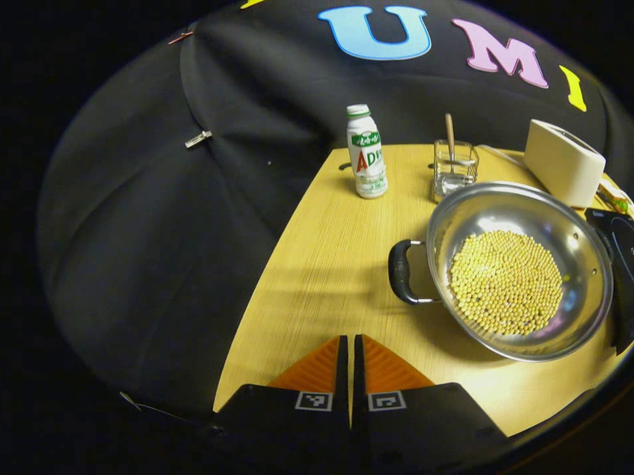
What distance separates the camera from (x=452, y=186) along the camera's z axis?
0.300 meters

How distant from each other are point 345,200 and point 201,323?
562 mm

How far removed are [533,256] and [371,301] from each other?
0.263 metres

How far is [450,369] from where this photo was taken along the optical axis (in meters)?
0.149

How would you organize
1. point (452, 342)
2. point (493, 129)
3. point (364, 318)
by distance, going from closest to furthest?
1. point (452, 342)
2. point (364, 318)
3. point (493, 129)

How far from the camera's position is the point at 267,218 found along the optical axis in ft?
2.539

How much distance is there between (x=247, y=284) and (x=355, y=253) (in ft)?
1.686

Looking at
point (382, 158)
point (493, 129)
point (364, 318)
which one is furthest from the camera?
point (493, 129)

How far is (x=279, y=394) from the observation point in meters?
0.067

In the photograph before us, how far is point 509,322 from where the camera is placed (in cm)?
14.7

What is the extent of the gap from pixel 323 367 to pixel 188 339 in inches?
23.22

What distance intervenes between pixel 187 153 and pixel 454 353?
0.775 metres

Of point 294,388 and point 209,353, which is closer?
point 294,388

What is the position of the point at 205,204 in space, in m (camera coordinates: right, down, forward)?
(-0.345, -0.112, 0.585)

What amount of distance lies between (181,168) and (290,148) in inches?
14.55

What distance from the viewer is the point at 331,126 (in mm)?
596

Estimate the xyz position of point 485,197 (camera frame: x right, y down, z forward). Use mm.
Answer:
(236, -69, 232)

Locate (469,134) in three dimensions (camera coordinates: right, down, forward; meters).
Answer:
(0.497, -0.412, 0.507)

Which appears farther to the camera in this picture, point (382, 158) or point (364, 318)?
point (382, 158)

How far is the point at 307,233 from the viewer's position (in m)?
0.358

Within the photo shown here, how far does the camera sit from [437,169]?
295mm

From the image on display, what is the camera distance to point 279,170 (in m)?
0.734

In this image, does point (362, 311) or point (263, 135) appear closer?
point (362, 311)
